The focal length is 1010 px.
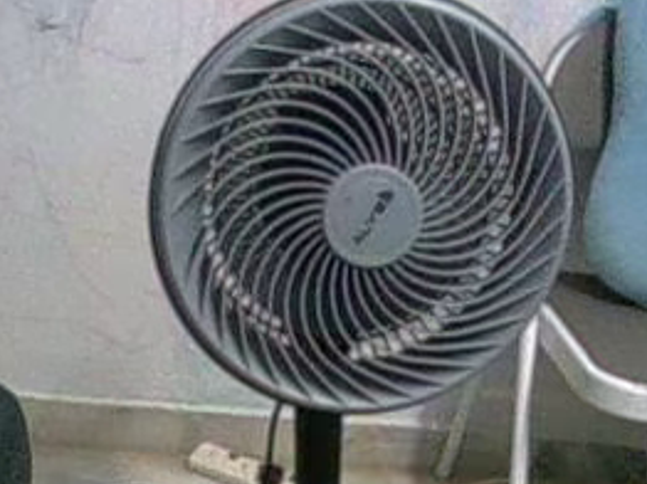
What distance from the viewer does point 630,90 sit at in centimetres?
124.3

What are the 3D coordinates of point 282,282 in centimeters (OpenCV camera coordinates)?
(-2.6, 2.7, 63.1)

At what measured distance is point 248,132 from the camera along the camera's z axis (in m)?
0.607

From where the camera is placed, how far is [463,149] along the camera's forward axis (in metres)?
0.630

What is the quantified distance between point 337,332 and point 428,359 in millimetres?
62

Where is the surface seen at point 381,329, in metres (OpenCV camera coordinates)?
(0.037, 0.057, 0.641)

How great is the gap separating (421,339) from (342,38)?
192 mm

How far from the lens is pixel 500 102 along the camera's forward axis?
2.062 feet

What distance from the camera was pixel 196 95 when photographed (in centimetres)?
59.3

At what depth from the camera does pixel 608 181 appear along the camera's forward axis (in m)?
1.241

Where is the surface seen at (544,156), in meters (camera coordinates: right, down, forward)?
(0.135, -0.051, 0.637)

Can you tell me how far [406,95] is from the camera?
2.028 ft

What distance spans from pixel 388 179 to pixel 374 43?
0.079 m

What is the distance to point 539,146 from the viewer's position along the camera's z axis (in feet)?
2.084

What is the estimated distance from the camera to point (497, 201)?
0.638 meters
